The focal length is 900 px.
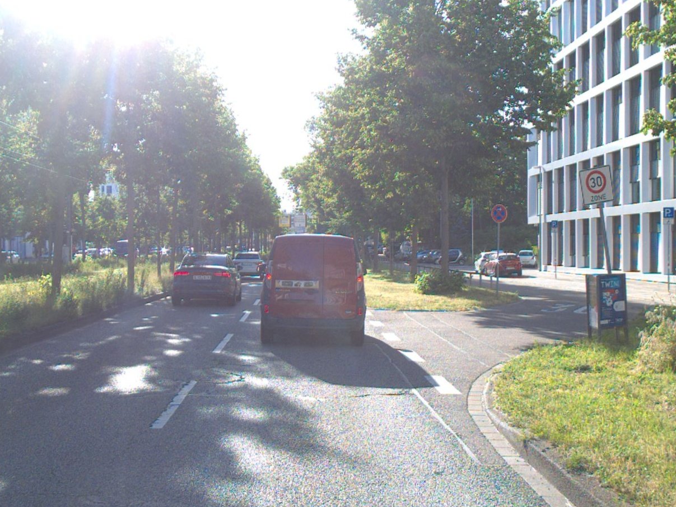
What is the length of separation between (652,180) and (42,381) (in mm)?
41047

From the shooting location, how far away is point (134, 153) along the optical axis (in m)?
30.1

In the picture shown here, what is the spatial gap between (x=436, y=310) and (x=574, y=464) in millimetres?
16972

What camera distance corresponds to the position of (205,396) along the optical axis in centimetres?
950

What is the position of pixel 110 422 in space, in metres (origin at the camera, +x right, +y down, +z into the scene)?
(-2.02, 1.43, 7.95)

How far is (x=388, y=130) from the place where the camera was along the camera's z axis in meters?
29.2

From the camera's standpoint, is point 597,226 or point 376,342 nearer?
point 376,342

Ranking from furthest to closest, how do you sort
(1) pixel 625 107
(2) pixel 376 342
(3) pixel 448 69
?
(1) pixel 625 107
(3) pixel 448 69
(2) pixel 376 342

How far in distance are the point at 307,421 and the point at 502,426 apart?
5.77 feet

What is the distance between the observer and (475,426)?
8.21m

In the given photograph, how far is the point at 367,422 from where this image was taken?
8267 mm

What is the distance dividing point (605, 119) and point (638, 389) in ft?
147

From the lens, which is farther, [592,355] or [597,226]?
[597,226]

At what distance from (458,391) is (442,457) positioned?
3307mm

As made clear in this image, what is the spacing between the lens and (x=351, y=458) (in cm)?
672

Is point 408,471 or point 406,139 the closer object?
point 408,471

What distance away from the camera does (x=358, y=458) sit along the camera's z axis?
6.76 meters

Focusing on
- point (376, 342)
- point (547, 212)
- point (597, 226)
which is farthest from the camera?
point (547, 212)

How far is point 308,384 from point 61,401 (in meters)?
2.82

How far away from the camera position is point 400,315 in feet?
71.1

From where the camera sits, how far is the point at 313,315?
45.4 ft

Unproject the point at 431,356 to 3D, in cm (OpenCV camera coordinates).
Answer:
(141, 147, 1364)

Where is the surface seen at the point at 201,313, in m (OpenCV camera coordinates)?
(-3.20, 1.35, 21.23)
